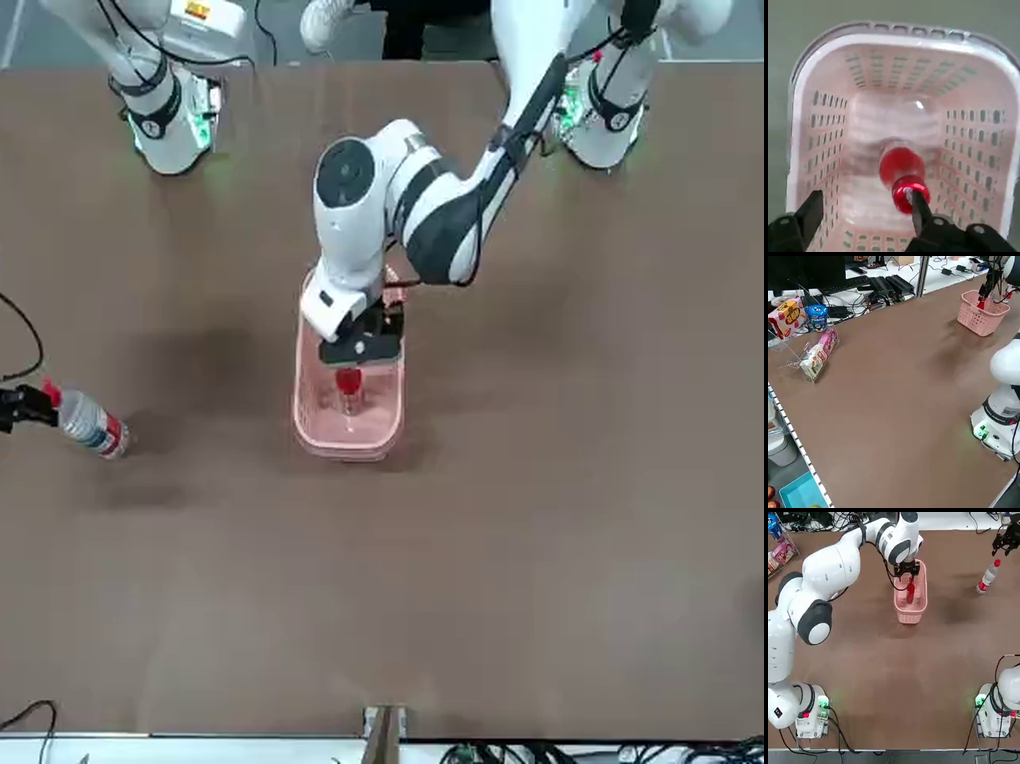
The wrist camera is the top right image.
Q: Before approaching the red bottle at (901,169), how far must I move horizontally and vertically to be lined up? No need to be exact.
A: Aiming the tool tip at the red bottle at (901,169) without moving forward requires 1 in to the right and 1 in up.
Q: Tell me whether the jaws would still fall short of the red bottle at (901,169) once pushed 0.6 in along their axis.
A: yes
